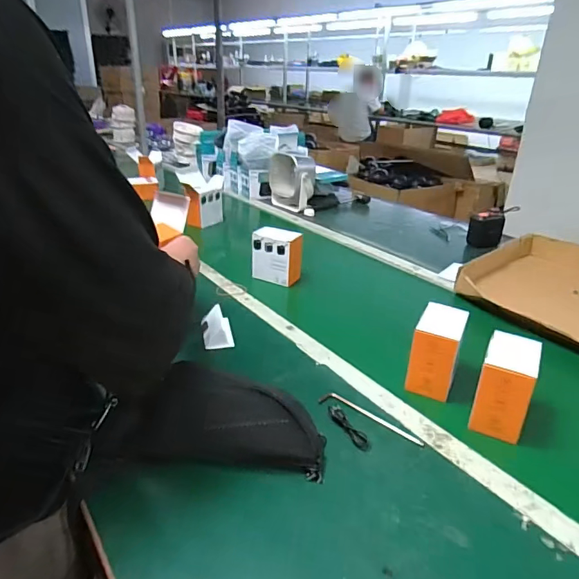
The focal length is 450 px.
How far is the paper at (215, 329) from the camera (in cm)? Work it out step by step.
Endpoints: (215, 304), (226, 348)
Real span ≈ 8.3 cm
Span in pixels = √((226 - 215)² + (348 - 304)²) = 45 px
Distance = focal length × real span / span in pixels = 450 × 8.3 / 45 = 83.0 cm
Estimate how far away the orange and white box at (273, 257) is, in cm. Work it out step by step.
Endpoints: (277, 228), (277, 285)
Real span ≈ 13.2 cm
Span in pixels = 285 - 228 = 57 px
Distance = focal length × real span / span in pixels = 450 × 13.2 / 57 = 104.2 cm
